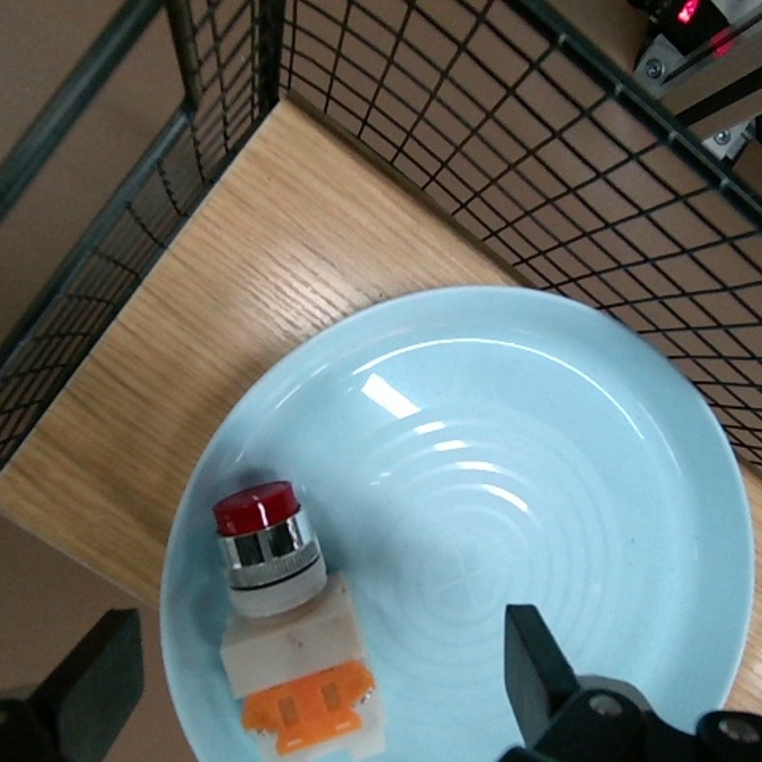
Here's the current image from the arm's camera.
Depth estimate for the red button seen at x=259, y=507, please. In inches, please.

Roughly 6.4 inches from the viewpoint.

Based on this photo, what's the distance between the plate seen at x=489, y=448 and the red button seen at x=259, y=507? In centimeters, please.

Around 7.8 centimeters.

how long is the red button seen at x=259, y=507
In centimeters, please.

Estimated 2.2 centimeters.

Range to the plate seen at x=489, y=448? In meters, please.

Estimated at 0.200 meters.

